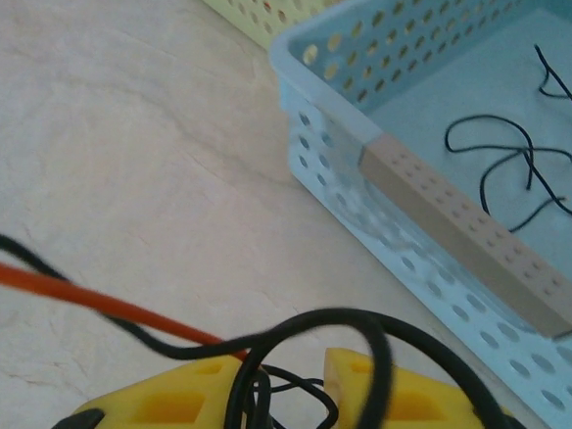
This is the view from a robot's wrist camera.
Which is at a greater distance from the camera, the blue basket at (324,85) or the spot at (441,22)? the spot at (441,22)
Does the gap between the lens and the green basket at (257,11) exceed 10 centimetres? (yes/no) yes
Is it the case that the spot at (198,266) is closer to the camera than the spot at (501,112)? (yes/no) yes
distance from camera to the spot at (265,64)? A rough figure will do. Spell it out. twenty-eight centimetres
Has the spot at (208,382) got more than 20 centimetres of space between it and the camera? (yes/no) no
